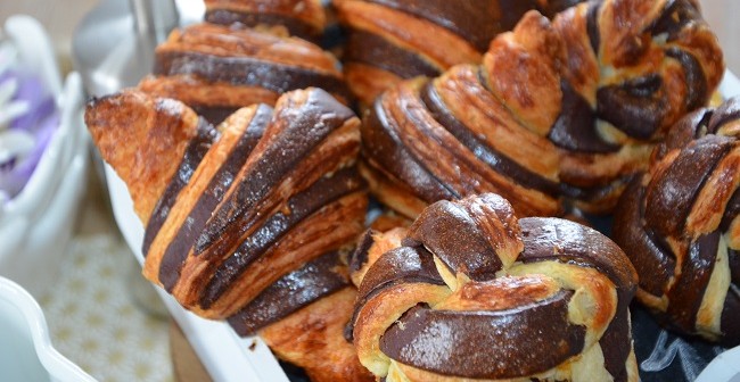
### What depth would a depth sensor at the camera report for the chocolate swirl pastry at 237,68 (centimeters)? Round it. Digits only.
52

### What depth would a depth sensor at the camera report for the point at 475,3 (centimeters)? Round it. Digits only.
53

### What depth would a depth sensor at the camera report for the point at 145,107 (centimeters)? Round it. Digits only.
49

